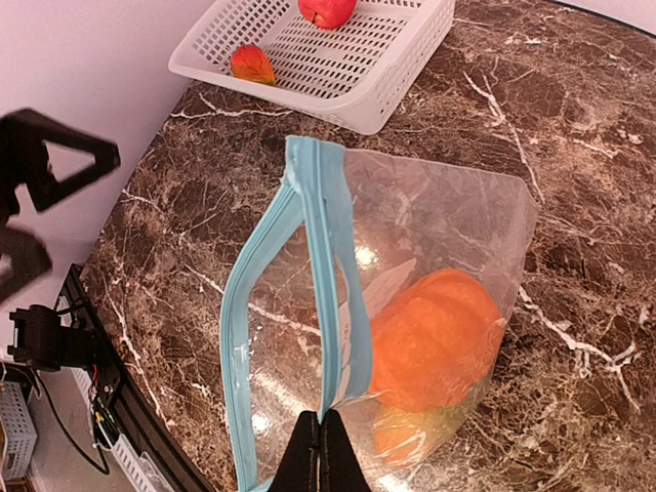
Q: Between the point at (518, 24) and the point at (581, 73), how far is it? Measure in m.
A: ~0.103 m
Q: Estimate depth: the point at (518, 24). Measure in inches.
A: About 12.3 in from the camera.
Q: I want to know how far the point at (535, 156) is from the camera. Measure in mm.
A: About 271 mm from the camera.
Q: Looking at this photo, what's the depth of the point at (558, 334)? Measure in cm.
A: The point at (558, 334) sits about 22.6 cm away.
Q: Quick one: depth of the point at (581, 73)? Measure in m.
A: 0.265 m from the camera.
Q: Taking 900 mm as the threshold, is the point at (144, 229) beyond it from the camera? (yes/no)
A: no
